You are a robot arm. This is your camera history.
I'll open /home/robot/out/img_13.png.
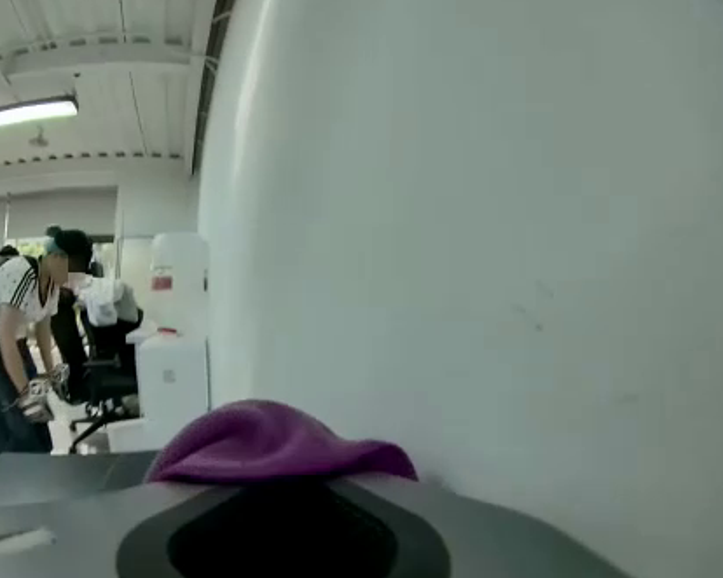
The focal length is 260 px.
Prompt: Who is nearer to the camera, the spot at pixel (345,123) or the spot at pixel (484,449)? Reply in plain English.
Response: Of the two, the spot at pixel (345,123) and the spot at pixel (484,449), the one nearest the camera is the spot at pixel (484,449).

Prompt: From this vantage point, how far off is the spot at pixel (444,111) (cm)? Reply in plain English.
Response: The depth of the spot at pixel (444,111) is 10.5 cm.

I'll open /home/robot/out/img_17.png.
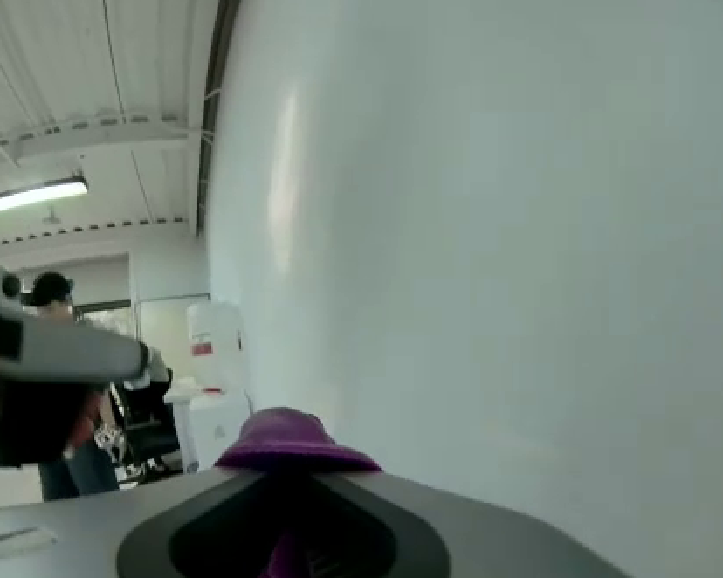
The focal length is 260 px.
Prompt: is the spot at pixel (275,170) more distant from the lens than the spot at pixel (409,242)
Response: yes

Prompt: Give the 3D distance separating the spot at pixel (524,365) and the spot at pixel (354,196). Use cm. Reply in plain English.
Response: The spot at pixel (354,196) lies at a distance from the spot at pixel (524,365) of about 30.1 cm.

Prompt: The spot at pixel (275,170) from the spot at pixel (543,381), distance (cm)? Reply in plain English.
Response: Taking depth into account, the spot at pixel (275,170) and the spot at pixel (543,381) are 69.9 cm apart.

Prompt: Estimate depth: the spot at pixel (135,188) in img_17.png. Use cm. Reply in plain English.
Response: The picture puts the spot at pixel (135,188) in img_17.png at a depth of 220.6 cm.

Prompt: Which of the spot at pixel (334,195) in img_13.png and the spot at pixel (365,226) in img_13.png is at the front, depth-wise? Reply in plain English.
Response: Depth-wise, of the spot at pixel (334,195) in img_13.png and the spot at pixel (365,226) in img_13.png, the nearer is the spot at pixel (365,226) in img_13.png.

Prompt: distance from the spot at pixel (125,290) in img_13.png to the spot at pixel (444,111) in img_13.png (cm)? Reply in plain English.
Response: The distance of the spot at pixel (125,290) in img_13.png from the spot at pixel (444,111) in img_13.png is about 239.6 cm.

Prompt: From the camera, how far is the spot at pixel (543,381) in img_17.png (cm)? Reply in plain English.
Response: The estimated depth of the spot at pixel (543,381) in img_17.png from the camera is 19.2 cm.

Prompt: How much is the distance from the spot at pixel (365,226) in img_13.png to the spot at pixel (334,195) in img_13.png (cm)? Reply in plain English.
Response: Straight-line distance, the spot at pixel (365,226) in img_13.png to the spot at pixel (334,195) in img_13.png: 4.2 cm.

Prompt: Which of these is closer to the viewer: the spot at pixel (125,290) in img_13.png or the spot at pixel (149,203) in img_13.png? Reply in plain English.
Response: Of the spot at pixel (125,290) in img_13.png and the spot at pixel (149,203) in img_13.png, nearest the camera position is the spot at pixel (125,290) in img_13.png.

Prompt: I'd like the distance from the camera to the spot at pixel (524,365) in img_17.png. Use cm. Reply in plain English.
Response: The z-distance from the camera to the spot at pixel (524,365) in img_17.png is 20.6 cm.

